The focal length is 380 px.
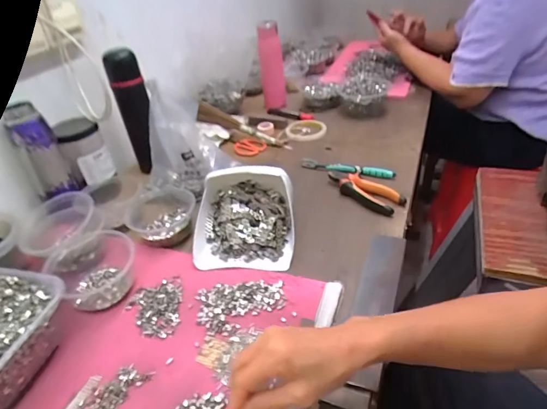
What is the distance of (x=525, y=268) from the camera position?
0.558 m

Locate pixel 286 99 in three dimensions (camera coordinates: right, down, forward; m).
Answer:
(0.037, -0.304, 1.100)

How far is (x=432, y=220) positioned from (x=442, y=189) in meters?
0.142

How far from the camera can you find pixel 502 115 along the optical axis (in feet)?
3.523

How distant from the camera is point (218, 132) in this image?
3.042 ft

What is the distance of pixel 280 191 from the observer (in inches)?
25.68

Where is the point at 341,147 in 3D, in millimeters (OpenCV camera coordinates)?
(149, -124, 832)

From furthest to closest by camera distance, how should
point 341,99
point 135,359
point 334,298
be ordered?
point 341,99
point 334,298
point 135,359

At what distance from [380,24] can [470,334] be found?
44.68 inches

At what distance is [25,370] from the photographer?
416 millimetres

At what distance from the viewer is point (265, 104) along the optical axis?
1.150m

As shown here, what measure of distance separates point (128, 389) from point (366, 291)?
1.002 ft

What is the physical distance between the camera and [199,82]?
103.0cm

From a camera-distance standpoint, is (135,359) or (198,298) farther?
(198,298)

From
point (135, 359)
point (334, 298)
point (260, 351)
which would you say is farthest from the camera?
point (334, 298)

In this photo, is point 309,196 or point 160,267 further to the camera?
point 309,196

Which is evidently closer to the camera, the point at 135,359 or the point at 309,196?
the point at 135,359

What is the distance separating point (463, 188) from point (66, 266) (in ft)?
4.133

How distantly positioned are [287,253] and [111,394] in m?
0.286

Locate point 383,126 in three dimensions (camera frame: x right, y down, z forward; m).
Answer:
(0.283, -0.201, 0.980)

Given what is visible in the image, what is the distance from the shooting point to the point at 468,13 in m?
1.017

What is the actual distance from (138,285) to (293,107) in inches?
28.22

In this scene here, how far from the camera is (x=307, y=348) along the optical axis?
32.4 centimetres
